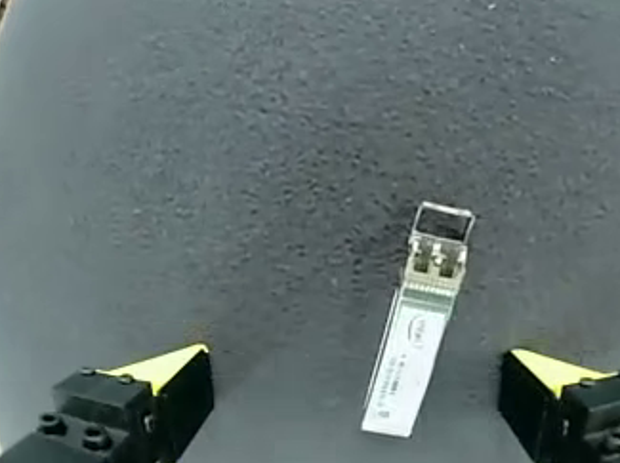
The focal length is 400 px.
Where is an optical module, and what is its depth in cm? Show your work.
Location: (418, 319)
Opposite edges: (389, 313), (445, 328)
Size in pixels = sqrt((445 - 389)**2 + (328 - 313)**2) = 58 px
Actual size ~ 1.5 cm
Distance from the camera = focal length * actual size / size in pixels = 400 * 1.5 / 58 = 10.3 cm
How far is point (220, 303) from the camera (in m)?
0.107
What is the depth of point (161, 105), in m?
0.103
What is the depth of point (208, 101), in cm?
10.3
